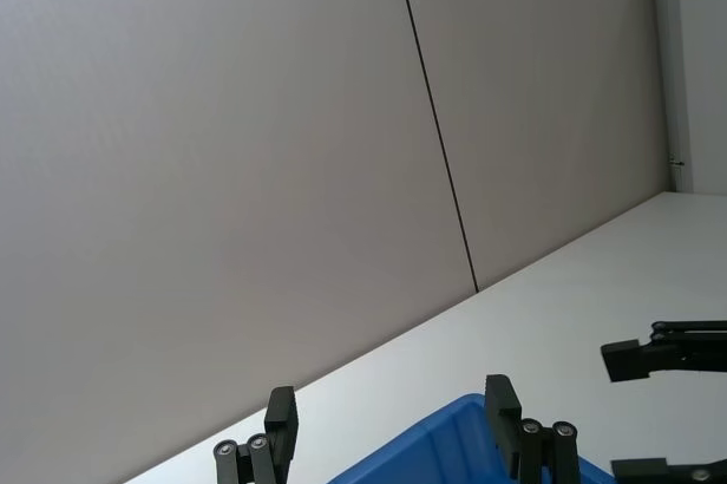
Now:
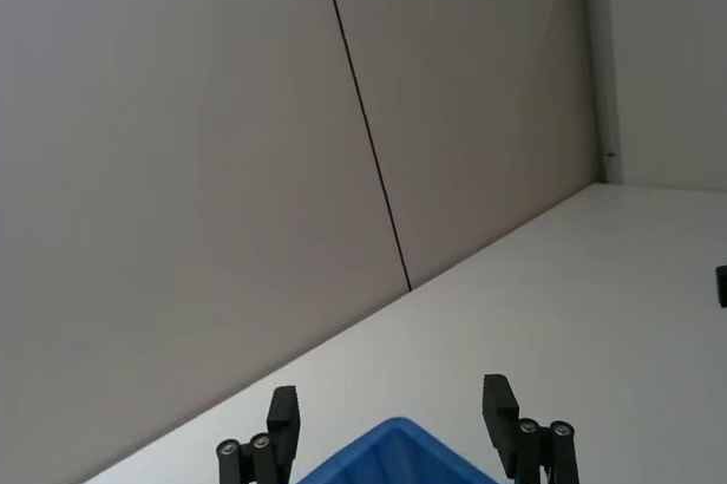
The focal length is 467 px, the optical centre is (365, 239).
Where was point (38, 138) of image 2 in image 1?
[170, 152]
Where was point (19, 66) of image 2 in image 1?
[159, 94]
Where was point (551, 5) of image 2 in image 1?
[620, 17]
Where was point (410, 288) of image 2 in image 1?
[477, 289]
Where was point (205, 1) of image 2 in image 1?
[303, 32]
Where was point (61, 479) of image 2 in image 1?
[177, 440]
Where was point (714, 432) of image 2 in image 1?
out of view
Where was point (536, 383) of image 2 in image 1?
[601, 377]
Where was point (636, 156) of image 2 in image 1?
[710, 164]
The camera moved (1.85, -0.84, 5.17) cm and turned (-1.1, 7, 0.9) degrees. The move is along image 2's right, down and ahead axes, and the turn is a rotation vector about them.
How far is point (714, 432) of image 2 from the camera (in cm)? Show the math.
Match in image 1: out of view, so can't triangulate
Estimated depth ~ 31.5 cm
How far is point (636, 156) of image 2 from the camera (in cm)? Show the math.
Match in image 1: (710, 164)
Lens distortion: small
With the camera's turn undone = (710, 164) rotated by (1.1, -7, -0.9) degrees = (628, 156)
Shift in x = 628 - 636 = -8 px, too small to triangulate
Estimated depth ~ 74.1 cm
